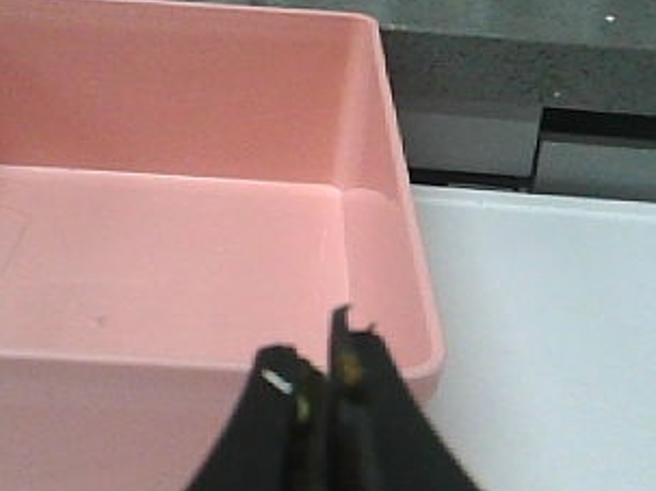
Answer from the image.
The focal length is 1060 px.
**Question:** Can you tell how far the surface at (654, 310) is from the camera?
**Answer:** 0.512m

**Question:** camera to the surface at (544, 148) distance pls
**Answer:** 0.598m

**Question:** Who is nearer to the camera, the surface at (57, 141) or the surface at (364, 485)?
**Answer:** the surface at (364, 485)

